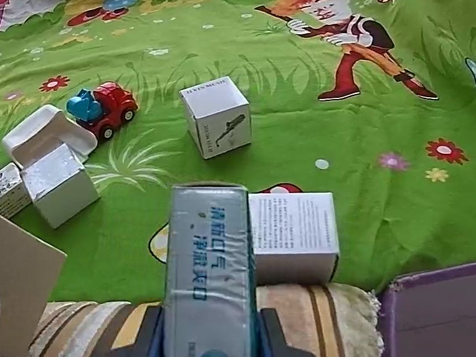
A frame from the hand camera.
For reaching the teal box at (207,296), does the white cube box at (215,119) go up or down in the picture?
down
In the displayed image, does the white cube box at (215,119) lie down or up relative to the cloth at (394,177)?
up
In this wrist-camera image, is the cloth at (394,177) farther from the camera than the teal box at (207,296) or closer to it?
farther
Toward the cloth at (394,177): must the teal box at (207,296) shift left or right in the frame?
right
